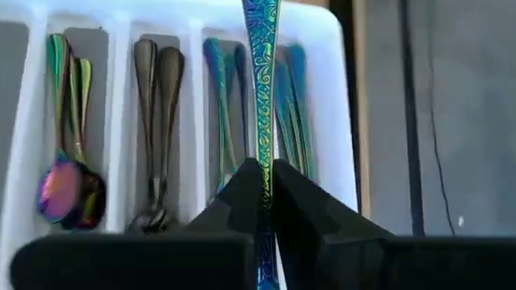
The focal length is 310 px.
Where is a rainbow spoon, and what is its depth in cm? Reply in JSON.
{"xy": [58, 192], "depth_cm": 20.9}
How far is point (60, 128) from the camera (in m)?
0.23
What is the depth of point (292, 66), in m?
0.29
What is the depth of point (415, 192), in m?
1.50
